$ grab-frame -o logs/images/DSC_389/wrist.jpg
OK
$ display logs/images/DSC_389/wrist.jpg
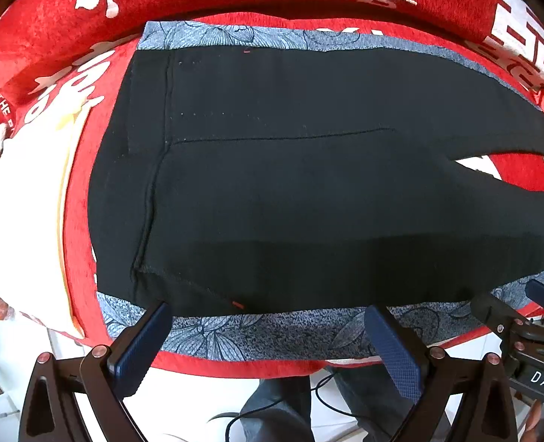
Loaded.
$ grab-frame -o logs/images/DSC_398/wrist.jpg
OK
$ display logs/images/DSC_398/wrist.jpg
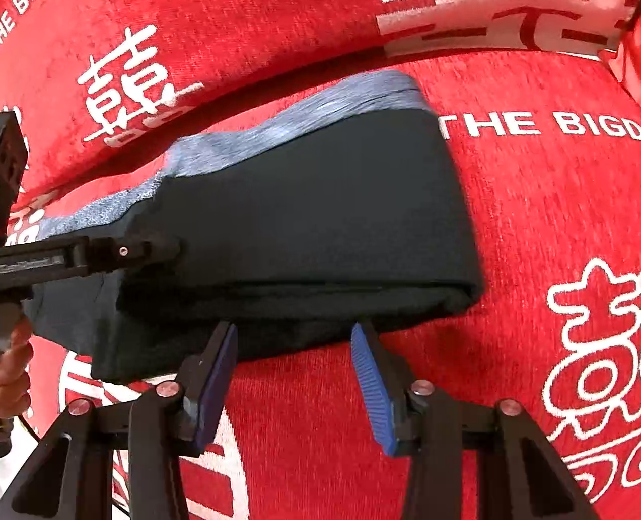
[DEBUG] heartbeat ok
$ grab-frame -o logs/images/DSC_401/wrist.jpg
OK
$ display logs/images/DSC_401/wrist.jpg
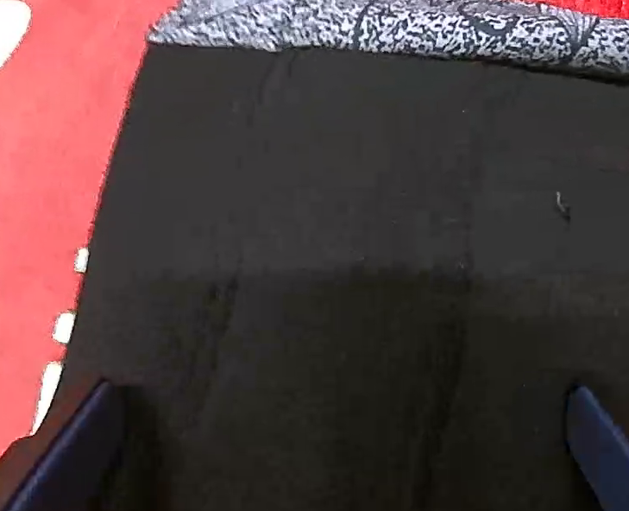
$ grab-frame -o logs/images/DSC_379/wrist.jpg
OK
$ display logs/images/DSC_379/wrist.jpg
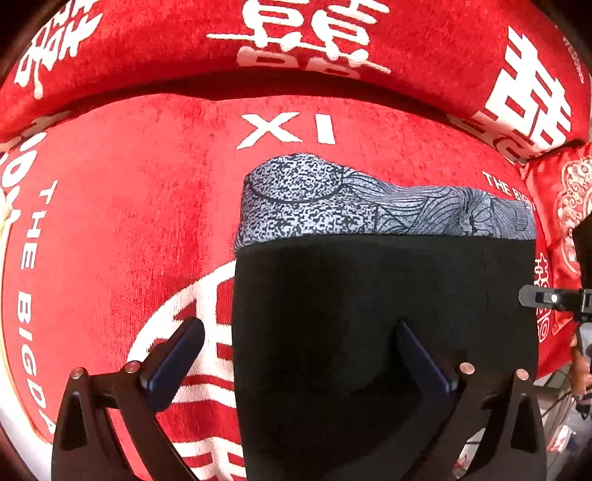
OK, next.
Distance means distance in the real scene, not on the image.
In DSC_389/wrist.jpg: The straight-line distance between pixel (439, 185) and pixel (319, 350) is 18.4 cm.
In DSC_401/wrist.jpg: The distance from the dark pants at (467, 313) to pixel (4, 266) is 14.5 cm.
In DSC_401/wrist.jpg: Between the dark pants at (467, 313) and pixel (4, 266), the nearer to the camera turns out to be the dark pants at (467, 313).
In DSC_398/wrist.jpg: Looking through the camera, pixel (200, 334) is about 19.4 cm away.
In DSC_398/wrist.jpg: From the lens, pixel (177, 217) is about 21.3 cm away.
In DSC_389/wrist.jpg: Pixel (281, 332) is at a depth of 16.9 cm.
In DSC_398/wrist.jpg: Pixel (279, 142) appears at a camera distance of 20.3 cm.
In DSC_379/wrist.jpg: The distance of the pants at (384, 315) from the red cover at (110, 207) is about 22.4 cm.
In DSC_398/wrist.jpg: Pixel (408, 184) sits 16.4 cm from the camera.
